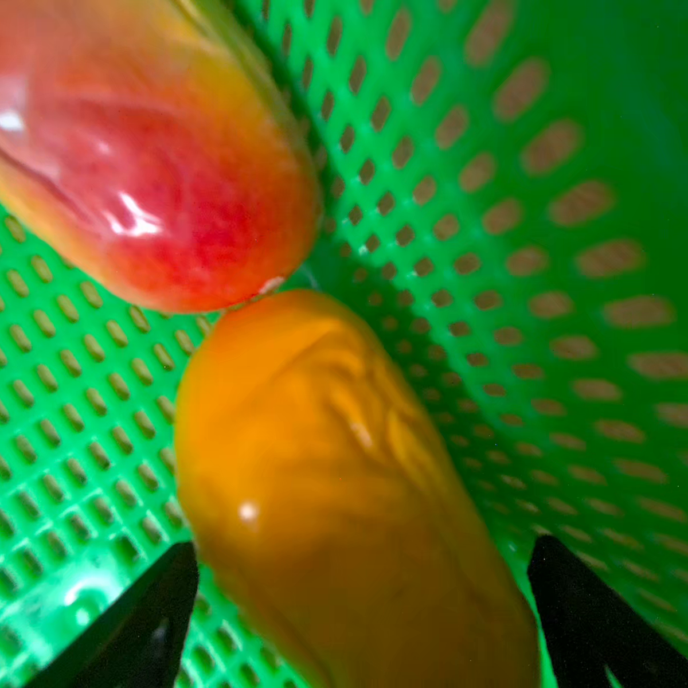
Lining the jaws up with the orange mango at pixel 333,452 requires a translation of 0.00 m left and 0.03 m up.
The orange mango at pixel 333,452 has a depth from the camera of 0.08 m.
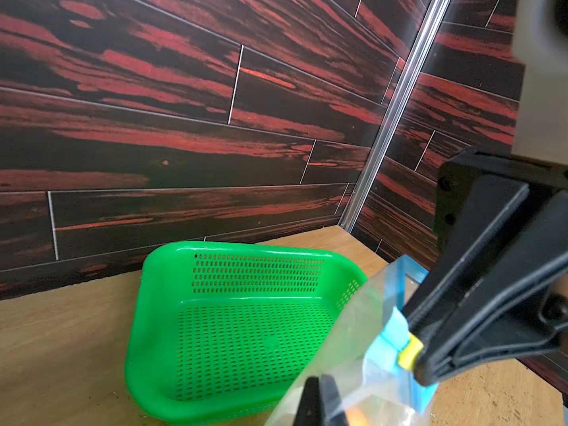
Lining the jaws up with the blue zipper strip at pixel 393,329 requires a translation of 0.03 m right and 0.02 m up.
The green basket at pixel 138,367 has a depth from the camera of 0.26 m.
